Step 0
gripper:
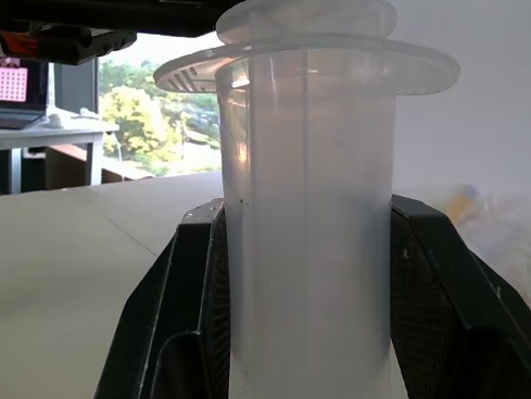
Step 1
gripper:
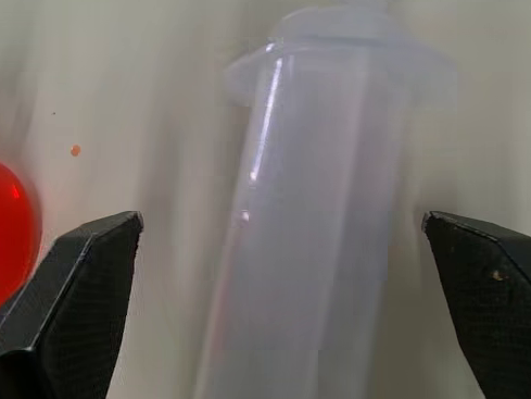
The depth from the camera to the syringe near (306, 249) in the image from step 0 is 8.0 cm.
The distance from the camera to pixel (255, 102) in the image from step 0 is 8.0 cm.
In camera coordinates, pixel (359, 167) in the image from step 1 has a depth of 9.3 cm.
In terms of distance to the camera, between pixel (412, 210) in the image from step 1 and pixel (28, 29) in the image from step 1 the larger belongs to pixel (28, 29) in the image from step 1.
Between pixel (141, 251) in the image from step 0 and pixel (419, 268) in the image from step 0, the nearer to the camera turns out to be pixel (419, 268) in the image from step 0.
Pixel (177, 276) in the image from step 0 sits 7.0 cm from the camera.
